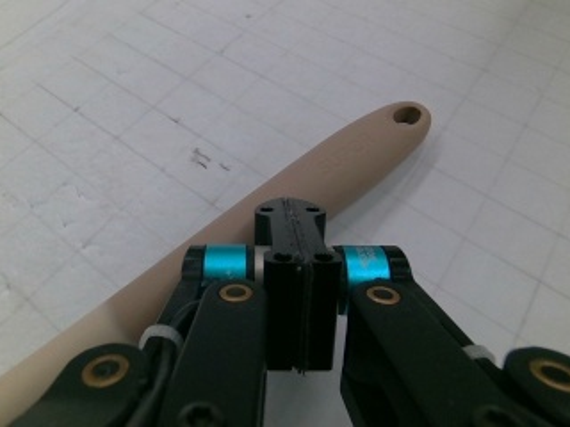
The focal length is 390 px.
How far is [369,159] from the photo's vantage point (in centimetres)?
11.9

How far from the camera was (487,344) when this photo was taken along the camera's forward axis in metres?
0.11

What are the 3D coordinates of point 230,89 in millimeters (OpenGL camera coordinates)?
(-22, 50, -154)

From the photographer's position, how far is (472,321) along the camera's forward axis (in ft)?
0.38

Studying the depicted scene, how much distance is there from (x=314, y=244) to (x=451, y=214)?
0.07 meters

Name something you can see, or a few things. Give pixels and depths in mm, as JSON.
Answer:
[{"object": "wooden spatula", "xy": [335, 164], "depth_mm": 113}]

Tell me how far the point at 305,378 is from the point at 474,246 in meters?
0.07

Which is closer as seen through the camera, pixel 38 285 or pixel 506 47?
pixel 38 285

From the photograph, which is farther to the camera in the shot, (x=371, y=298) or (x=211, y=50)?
(x=211, y=50)

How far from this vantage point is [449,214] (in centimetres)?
13.2

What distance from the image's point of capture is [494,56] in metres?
0.17

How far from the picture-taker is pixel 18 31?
16.5cm

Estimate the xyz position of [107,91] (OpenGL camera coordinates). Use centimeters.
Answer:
(-7.2, 4.9, -14.9)

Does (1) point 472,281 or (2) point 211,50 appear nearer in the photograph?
(1) point 472,281

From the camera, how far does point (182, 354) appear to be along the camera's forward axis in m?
0.05

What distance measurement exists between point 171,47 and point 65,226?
0.09m

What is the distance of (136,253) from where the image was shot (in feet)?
0.38

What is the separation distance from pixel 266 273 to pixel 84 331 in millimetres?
48
